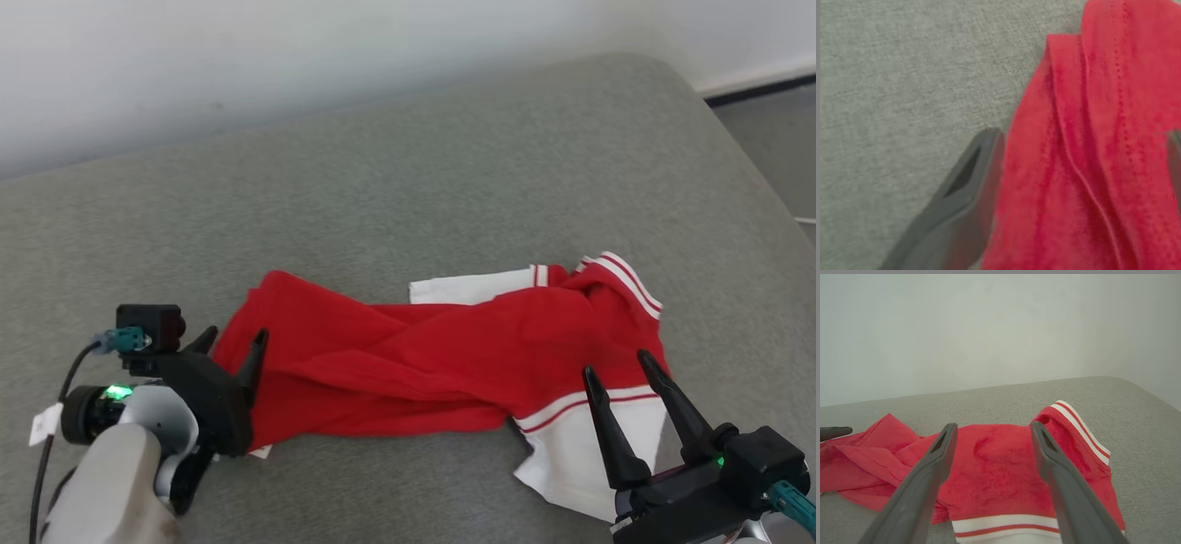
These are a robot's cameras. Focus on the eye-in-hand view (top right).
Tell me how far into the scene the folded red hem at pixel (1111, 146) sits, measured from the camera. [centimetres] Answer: 12.5 cm
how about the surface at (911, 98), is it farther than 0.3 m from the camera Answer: nope
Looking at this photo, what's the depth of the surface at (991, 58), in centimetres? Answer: 15.4 cm
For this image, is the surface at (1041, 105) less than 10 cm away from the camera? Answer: nope
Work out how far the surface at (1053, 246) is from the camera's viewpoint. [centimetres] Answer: 11.8 cm
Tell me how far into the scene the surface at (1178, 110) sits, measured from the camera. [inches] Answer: 5.2 in
